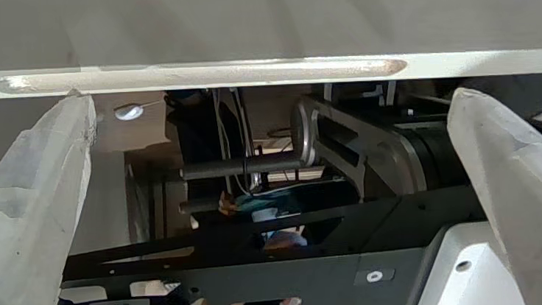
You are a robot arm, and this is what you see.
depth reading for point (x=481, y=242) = 338 mm
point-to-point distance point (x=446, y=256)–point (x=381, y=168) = 152 mm
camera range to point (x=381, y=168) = 489 mm
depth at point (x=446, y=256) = 348 mm
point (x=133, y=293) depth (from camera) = 315 mm
